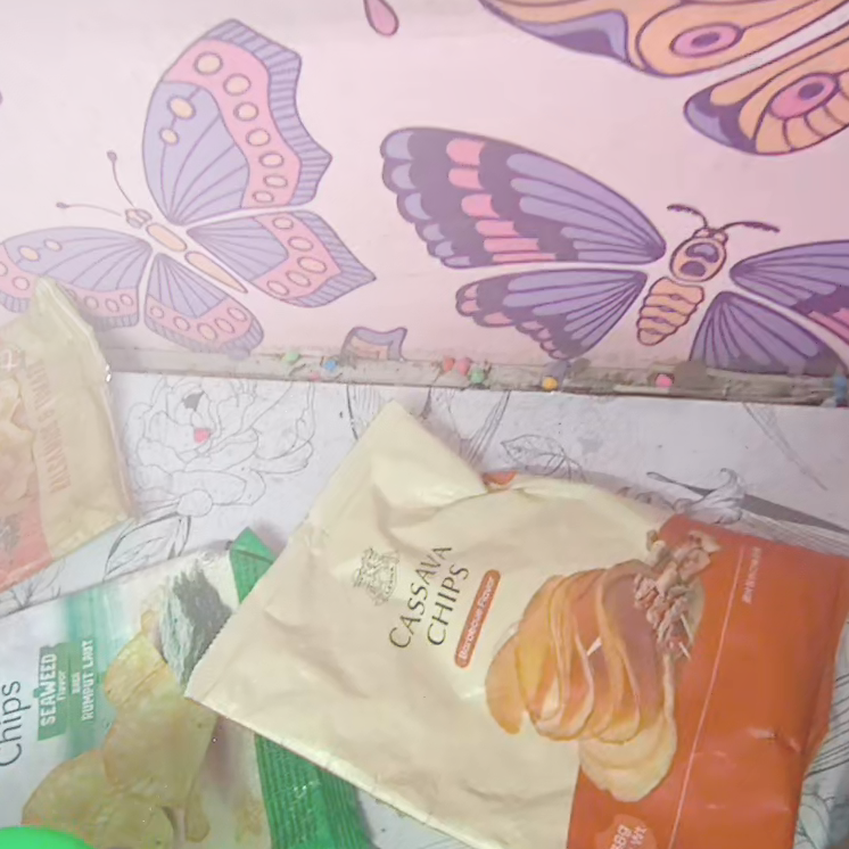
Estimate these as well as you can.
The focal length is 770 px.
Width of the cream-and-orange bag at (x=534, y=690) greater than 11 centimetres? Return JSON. {"answer": true}
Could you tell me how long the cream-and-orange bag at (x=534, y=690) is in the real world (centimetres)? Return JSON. {"answer_cm": 28}
